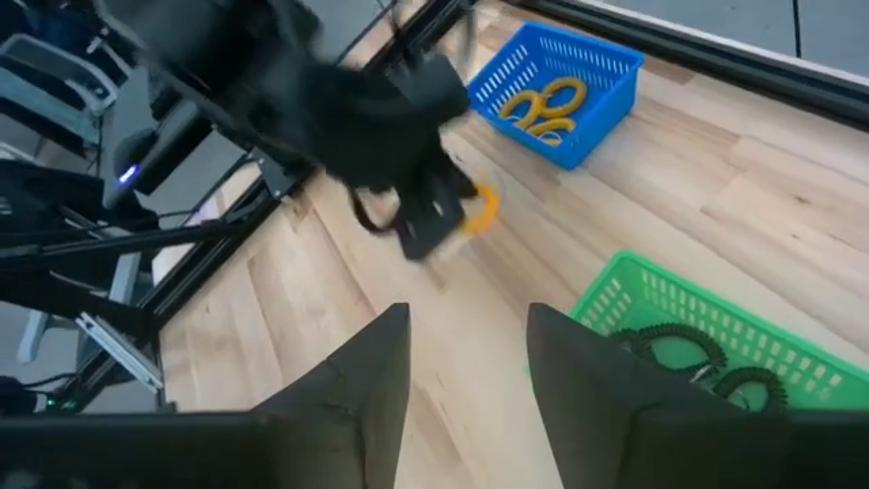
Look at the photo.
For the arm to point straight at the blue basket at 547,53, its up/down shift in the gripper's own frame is 0.09 m up.
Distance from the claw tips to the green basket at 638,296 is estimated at 0.27 m.
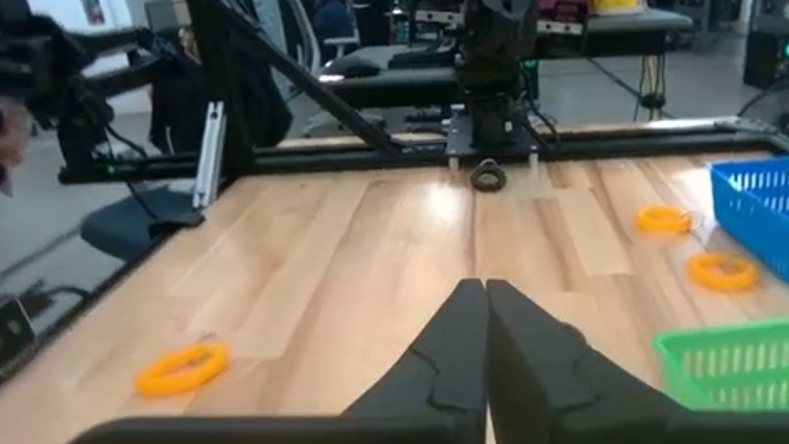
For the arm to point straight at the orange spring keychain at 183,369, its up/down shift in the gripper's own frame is 0.18 m down.
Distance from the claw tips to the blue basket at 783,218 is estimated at 0.39 m.
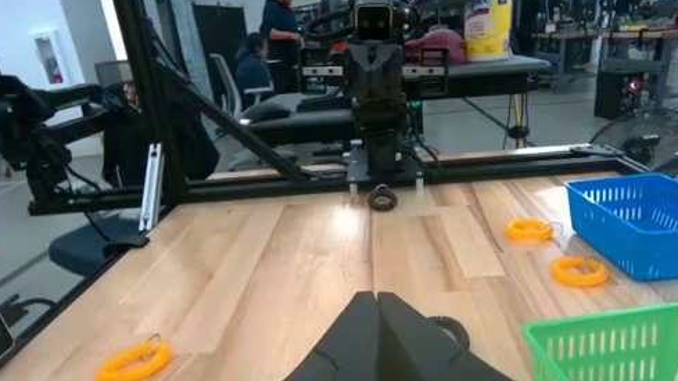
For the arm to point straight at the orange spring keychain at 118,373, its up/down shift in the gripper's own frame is 0.18 m down.
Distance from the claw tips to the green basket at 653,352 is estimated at 0.28 m.
